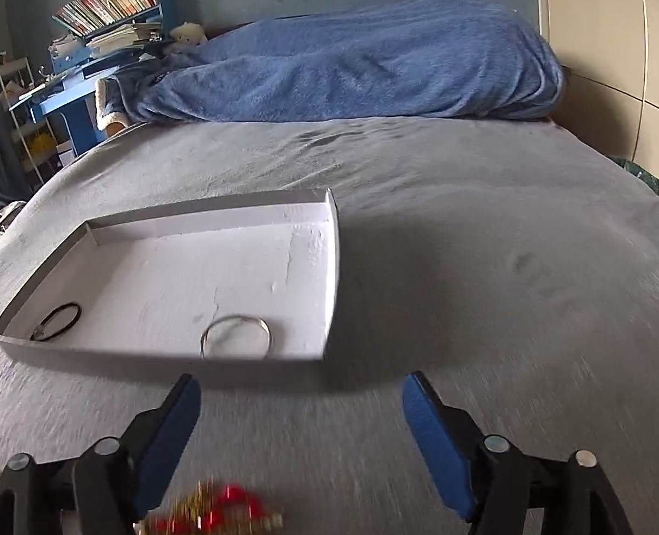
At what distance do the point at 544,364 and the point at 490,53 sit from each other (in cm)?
82.2

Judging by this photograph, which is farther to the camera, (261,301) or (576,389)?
(261,301)

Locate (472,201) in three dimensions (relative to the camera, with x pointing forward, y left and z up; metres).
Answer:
(0.365, -0.169, 0.079)

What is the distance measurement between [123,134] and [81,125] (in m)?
1.17

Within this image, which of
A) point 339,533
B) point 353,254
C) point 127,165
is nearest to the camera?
point 339,533

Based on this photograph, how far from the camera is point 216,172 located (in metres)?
0.49

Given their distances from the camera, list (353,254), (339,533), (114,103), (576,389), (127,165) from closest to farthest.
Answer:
(339,533), (576,389), (353,254), (127,165), (114,103)

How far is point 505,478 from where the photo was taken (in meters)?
0.06

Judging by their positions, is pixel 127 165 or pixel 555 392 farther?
pixel 127 165

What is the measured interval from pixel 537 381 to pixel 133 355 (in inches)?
9.60

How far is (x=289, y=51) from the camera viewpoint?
90.3 centimetres

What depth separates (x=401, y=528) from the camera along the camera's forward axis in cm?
11.6

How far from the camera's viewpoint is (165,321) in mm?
232

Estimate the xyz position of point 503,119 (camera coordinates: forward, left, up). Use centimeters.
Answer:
(75.2, -47.2, 40.1)

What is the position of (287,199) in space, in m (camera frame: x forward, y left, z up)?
(0.313, 0.039, 0.065)

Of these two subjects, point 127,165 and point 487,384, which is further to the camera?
point 127,165

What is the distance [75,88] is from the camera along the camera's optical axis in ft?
3.44

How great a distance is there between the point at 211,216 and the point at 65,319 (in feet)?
0.59

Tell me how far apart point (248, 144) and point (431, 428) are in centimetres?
61.4

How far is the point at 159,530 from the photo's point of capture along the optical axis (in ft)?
0.36

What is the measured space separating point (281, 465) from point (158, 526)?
0.07 meters

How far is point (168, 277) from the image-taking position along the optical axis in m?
0.28

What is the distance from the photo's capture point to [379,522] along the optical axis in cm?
12.0
